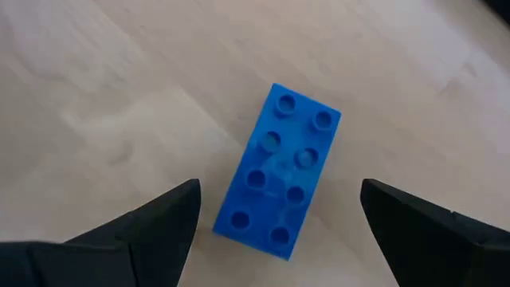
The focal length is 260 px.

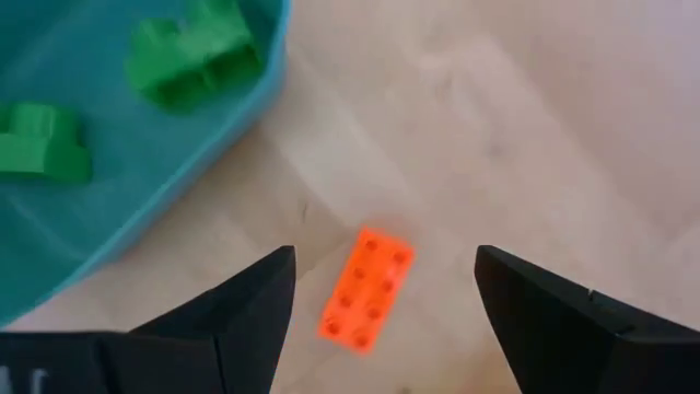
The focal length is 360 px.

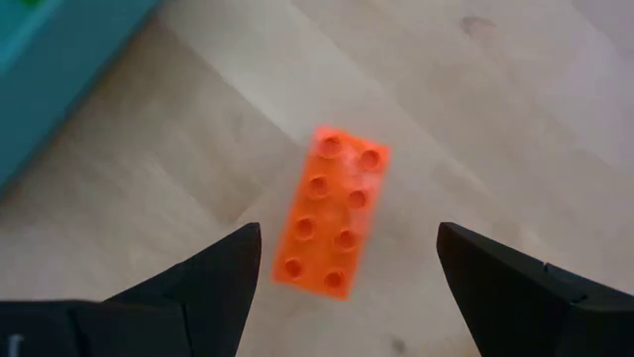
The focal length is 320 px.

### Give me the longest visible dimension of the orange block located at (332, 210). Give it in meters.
It comes to about 0.06 metres.

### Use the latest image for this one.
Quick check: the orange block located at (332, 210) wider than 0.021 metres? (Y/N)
Y

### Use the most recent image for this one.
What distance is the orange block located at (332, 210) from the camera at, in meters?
0.13 metres or so.

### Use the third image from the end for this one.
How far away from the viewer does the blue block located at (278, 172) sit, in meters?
About 0.10 metres.

